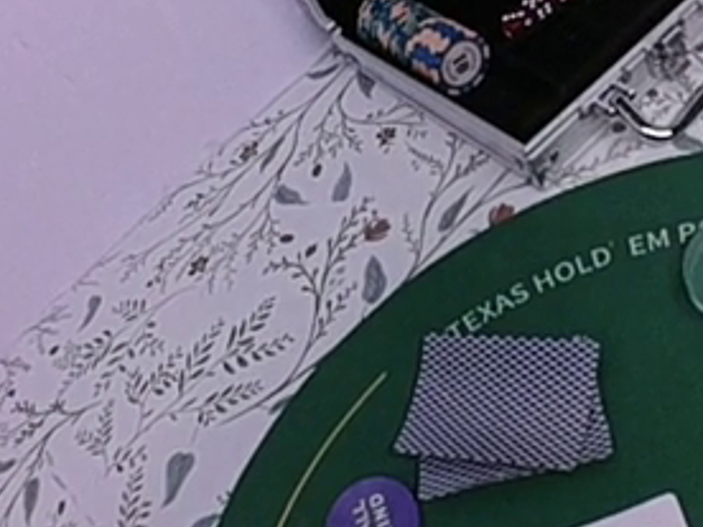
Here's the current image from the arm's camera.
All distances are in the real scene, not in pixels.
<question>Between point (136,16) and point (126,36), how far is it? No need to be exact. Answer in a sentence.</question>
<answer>The distance of point (126,36) from point (136,16) is about 15 mm.</answer>
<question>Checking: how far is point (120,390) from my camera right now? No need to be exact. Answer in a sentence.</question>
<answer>Looking through the camera, point (120,390) is about 513 mm away.</answer>
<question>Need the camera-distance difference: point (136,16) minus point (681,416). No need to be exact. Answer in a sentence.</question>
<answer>The depth gap between point (681,416) and the farther point (136,16) is 197 mm.</answer>
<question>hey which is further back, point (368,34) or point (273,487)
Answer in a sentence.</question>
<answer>Checking point (368,34) against point (273,487), the farther from the camera turns out to be point (368,34).</answer>
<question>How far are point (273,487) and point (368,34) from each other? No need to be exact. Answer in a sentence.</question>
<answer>Going straight from point (273,487) to point (368,34) covers 288 mm.</answer>
